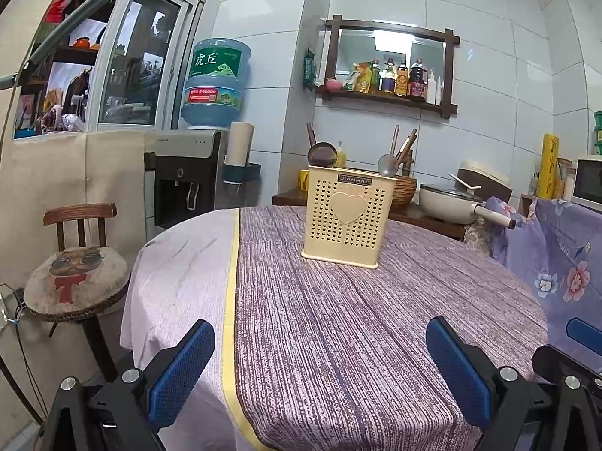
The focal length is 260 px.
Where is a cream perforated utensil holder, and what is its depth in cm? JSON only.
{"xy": [349, 203], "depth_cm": 40.7}
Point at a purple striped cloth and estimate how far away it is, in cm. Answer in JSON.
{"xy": [340, 385], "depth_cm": 19.0}
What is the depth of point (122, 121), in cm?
73.9
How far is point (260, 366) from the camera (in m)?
0.199
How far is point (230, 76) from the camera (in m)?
0.833
